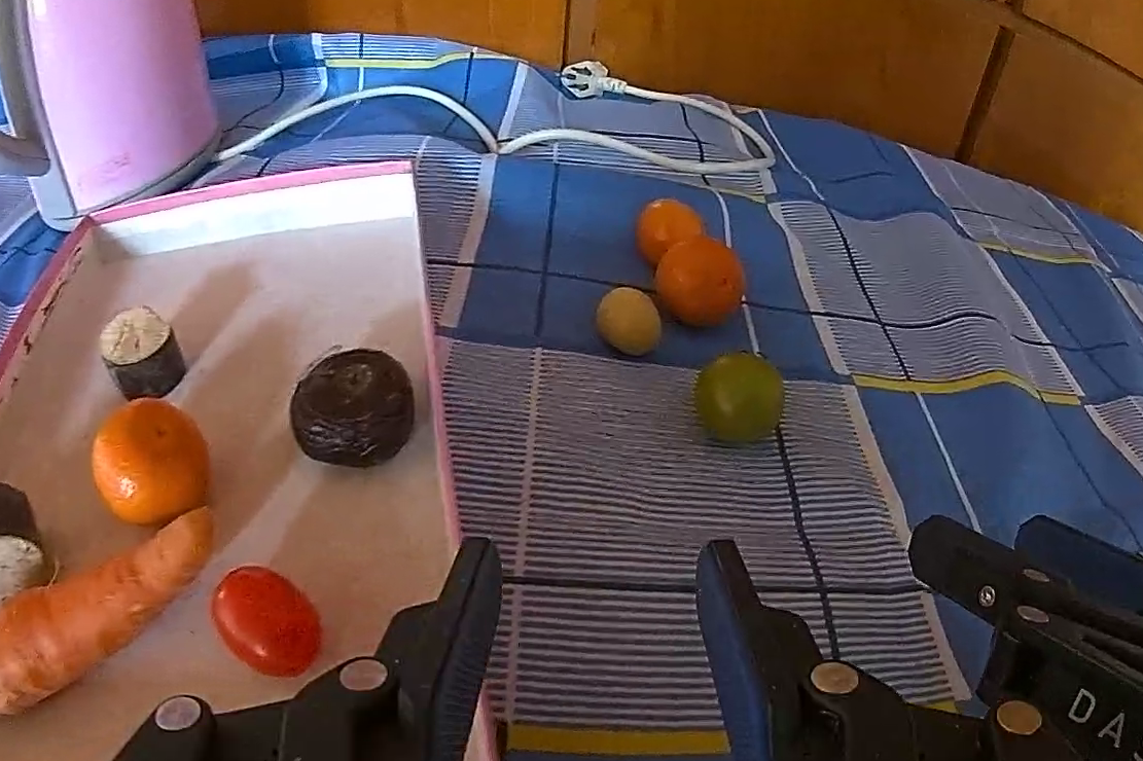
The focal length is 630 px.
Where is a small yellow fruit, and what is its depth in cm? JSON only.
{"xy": [629, 321], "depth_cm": 25.0}
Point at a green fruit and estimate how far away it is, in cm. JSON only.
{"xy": [739, 398], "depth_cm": 21.5}
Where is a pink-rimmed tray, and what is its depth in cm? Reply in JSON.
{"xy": [370, 289], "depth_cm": 25.9}
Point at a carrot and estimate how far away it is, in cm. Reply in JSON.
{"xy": [78, 614], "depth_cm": 12.0}
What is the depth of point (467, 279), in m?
0.279
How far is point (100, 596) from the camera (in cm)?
12.5
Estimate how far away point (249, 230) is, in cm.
27.9
